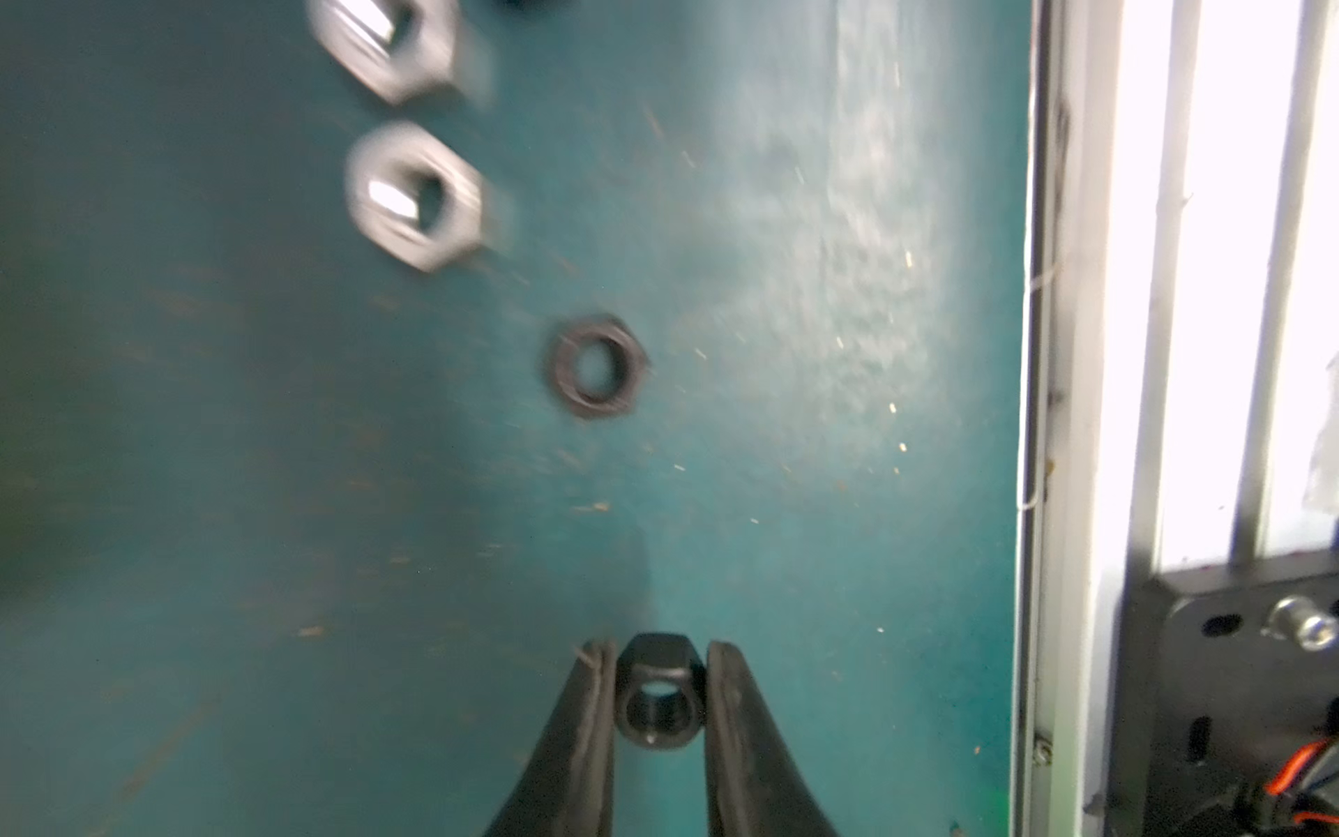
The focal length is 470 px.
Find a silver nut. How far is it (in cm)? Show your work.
Pixel: (397, 158)
Opposite edges: (379, 245), (452, 150)
Apparent size = √((452 - 379)² + (245 - 150)²) = 120 px
Physical size ≈ 2.5 cm
Distance = focal length × physical size / apparent size = 470 × 2.5 / 120 = 9.8 cm
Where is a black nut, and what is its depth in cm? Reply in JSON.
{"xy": [657, 675], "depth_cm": 8.9}
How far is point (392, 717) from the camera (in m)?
0.133
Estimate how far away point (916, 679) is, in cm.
13.7
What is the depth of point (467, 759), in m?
0.137
